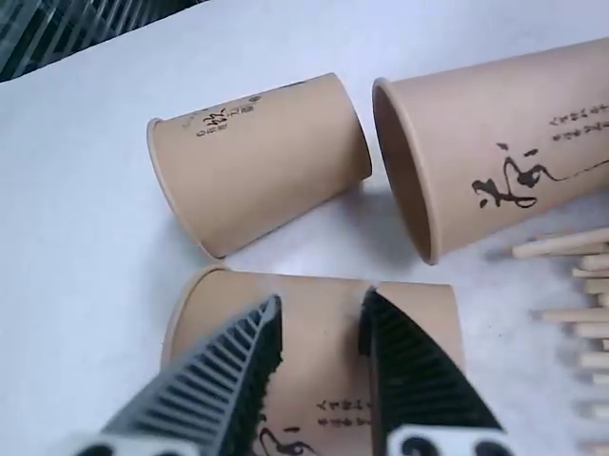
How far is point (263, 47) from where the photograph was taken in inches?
11.74

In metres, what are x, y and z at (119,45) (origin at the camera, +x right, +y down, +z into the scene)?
(-0.159, -0.158, 0.371)

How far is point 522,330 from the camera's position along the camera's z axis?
16.2 cm

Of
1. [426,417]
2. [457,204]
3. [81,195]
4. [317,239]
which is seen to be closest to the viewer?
[426,417]

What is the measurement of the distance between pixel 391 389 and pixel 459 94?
0.10 metres

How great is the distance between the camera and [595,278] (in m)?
0.16

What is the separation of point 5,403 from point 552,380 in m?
0.26

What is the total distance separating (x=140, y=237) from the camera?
0.822ft

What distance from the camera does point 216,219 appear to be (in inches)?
7.03

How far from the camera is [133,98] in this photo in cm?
32.2

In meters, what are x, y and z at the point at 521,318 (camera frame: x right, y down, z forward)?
(0.083, 0.034, 0.164)

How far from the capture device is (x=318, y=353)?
0.11 m

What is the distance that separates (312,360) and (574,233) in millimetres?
127

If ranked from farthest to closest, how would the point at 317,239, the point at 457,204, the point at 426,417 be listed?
1. the point at 317,239
2. the point at 457,204
3. the point at 426,417

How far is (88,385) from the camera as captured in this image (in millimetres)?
215

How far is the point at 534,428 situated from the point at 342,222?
0.368ft

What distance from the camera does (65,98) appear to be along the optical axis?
35.7 centimetres

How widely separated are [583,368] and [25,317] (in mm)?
279

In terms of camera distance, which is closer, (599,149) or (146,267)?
(599,149)

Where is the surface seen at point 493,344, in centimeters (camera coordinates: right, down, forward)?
(7.2, 4.4, 16.4)

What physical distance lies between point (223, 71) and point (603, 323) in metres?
0.26

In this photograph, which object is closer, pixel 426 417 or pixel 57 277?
pixel 426 417
